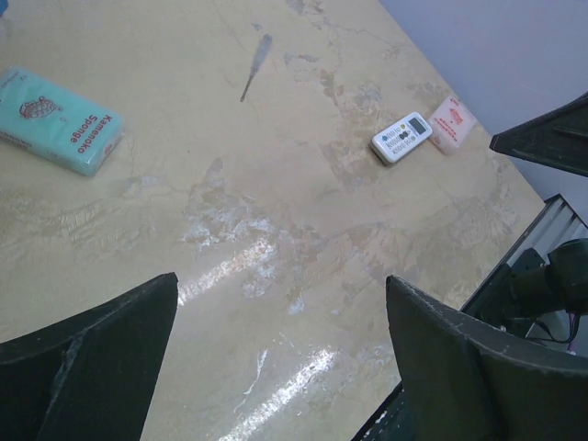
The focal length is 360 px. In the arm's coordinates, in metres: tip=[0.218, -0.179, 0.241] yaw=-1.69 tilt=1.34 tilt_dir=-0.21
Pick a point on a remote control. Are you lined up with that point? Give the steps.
Remote control: at (395, 141)
Going straight down, the gripper lands at: (201, 354)
Gap right in the picture: about 0.246 m
Gap up in the picture: about 0.315 m
Picture right, in the arm's axes = (cos(yaw), sin(yaw)) = (cos(-1.69), sin(-1.69)) = (-0.119, -0.993)
Picture up, in the arm's axes = (-sin(yaw), cos(yaw)) = (0.993, -0.119)
Move = gap right * picture right + gap up * picture up = 0.246 * (-0.119, -0.993) + 0.315 * (0.993, -0.119) = (0.284, -0.282) m
Goal = tip + move = (0.218, -0.179) + (0.284, -0.282) = (0.502, -0.461) m
Distance to move = sqrt(0.284^2 + (-0.282)^2) = 0.400 m
Lined up (within 0.02 m)? 0.400 >= 0.02, so no
